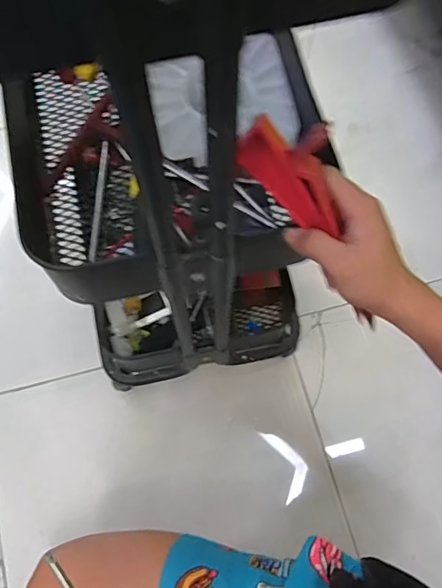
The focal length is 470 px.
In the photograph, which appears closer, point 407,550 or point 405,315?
point 405,315

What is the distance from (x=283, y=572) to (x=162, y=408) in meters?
0.398

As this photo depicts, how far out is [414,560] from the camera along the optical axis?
0.751 metres

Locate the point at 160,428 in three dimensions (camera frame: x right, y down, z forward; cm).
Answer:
(-11.3, 25.5, 83.7)

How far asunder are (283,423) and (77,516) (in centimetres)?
41.7

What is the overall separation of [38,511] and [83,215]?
574 mm

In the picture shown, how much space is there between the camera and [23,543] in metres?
0.779

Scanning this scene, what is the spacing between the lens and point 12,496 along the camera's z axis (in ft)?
2.644

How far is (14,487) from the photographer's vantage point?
0.811 m

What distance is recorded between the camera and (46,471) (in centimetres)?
82.1

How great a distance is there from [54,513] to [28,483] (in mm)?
74

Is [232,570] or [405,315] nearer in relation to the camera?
[405,315]

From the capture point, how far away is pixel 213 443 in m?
0.840

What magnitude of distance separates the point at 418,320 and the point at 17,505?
0.763 meters

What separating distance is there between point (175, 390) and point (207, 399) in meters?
0.062

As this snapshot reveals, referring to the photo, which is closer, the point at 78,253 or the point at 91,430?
the point at 78,253

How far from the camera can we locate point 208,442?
839 millimetres

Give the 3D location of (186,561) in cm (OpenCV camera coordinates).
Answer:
(-4.2, 32.4, 51.9)

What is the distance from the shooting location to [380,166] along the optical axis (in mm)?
1264

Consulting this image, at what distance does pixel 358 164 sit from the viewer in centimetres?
128.0

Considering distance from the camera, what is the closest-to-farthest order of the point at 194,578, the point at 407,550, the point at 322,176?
the point at 322,176 → the point at 194,578 → the point at 407,550

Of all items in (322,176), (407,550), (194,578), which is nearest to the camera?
(322,176)

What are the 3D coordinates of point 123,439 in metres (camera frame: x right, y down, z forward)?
(-0.182, 0.275, 0.832)
